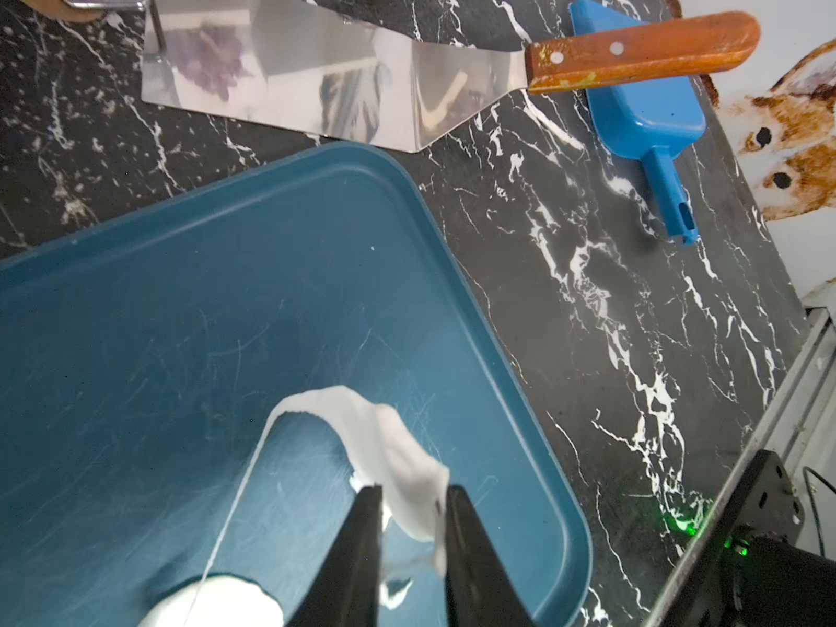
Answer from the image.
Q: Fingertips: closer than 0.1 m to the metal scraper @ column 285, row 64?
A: Nope
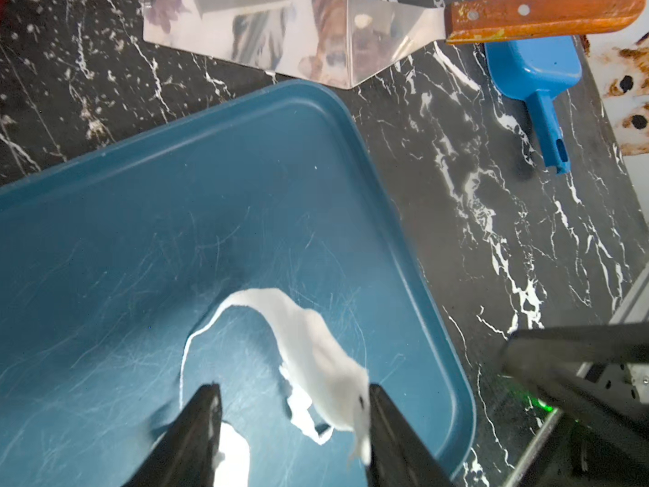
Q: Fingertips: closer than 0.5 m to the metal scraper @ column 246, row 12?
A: Yep
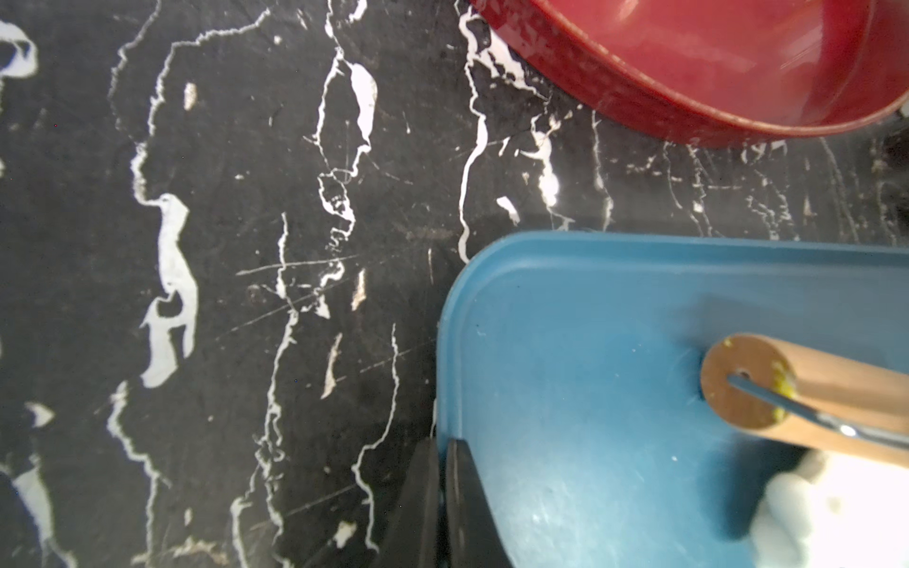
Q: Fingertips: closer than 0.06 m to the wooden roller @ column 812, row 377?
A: Nope
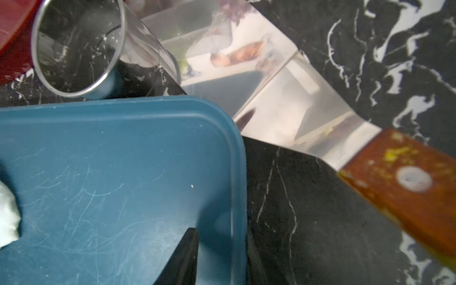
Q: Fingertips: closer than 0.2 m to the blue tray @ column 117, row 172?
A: Yep
